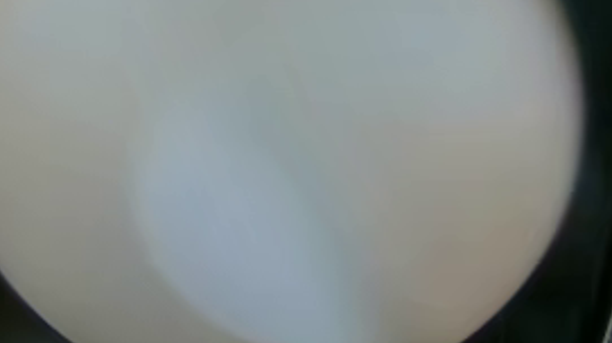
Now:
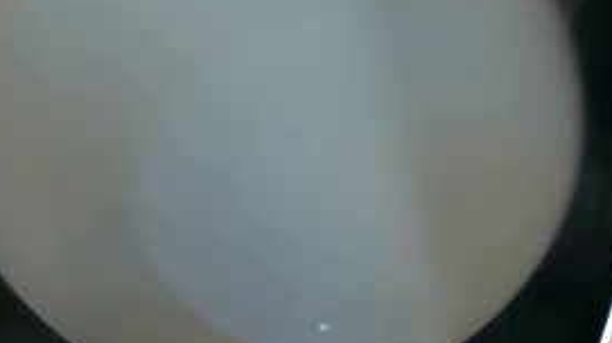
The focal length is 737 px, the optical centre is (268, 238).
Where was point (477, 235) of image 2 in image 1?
moved
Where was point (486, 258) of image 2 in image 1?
moved
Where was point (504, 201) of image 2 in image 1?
moved
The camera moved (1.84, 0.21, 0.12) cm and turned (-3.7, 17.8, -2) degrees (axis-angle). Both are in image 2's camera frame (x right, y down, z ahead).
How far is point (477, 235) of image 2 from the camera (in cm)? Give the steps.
Same point in image 1: it moved, so can't triangulate
Depth ≈ 7.1 cm
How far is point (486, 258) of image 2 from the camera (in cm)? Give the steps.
Same point in image 1: it moved, so can't triangulate
Depth ≈ 7.2 cm
